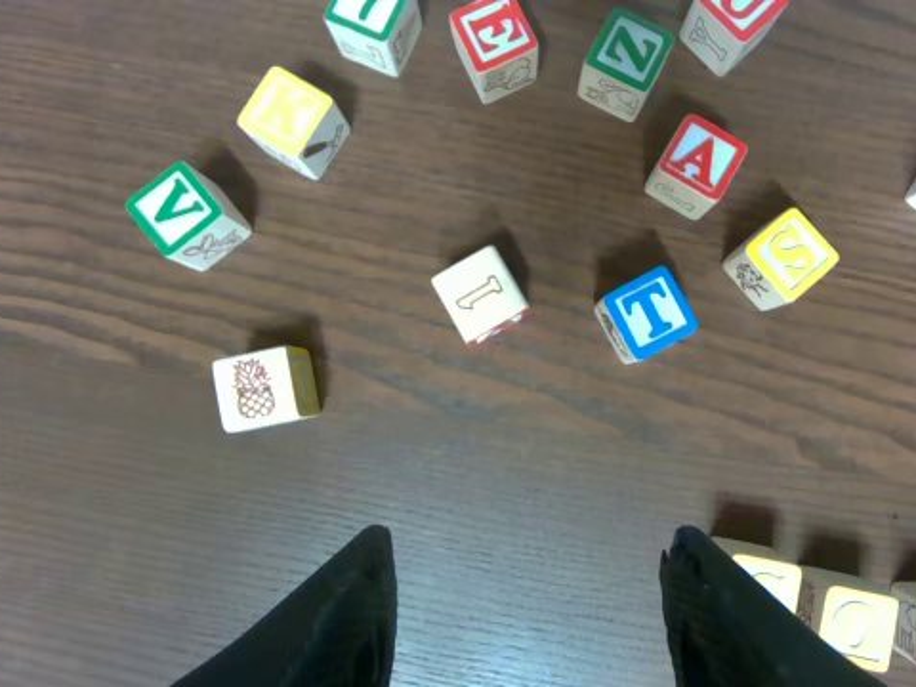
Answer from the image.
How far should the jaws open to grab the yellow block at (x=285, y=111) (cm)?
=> roughly 2.9 centimeters
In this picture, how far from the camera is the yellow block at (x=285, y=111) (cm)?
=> roughly 25.6 centimeters
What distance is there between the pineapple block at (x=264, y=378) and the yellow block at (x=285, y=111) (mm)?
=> roughly 111 millimeters
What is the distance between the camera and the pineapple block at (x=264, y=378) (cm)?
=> roughly 24.7 centimeters
